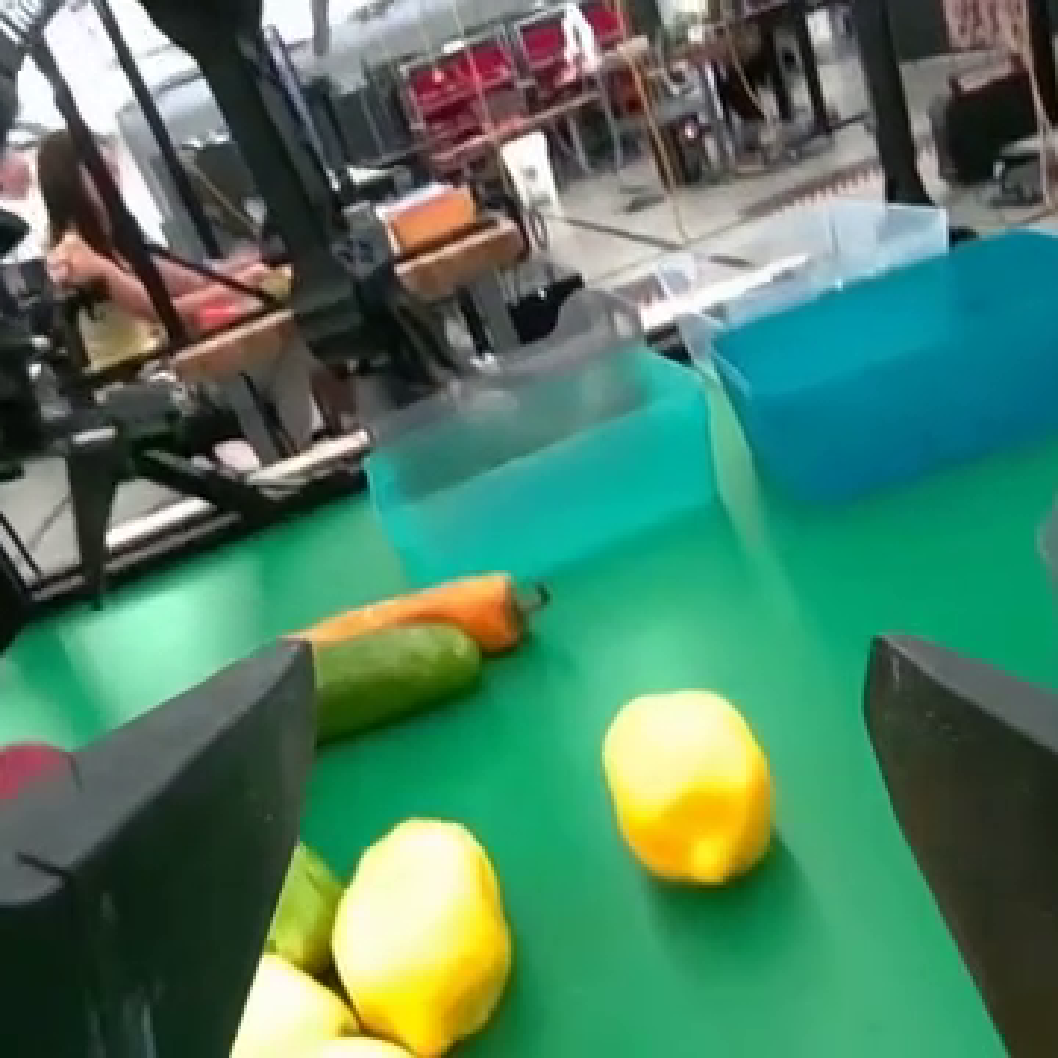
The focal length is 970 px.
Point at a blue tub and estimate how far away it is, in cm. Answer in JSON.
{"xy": [962, 357], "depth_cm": 47.3}
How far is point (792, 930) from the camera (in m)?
0.30
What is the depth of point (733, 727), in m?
0.31
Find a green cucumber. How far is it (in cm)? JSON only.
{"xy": [401, 671], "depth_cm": 44.6}
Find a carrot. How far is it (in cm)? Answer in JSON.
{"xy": [477, 603], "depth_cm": 47.2}
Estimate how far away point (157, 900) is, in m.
0.07
